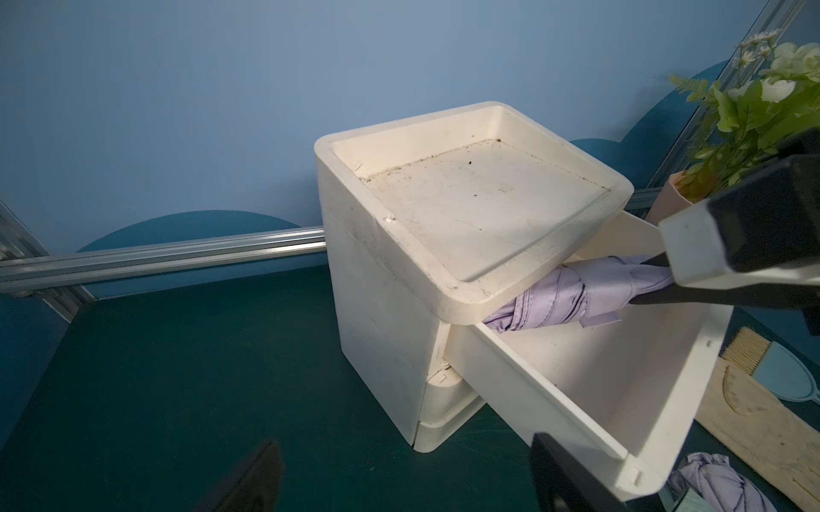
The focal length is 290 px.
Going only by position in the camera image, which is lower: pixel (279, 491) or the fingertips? Pixel (279, 491).
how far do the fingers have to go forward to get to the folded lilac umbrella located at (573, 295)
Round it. 5 in.
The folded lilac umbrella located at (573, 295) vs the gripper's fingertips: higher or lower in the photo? Higher.
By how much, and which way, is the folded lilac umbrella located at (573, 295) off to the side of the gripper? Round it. Right 5 in.
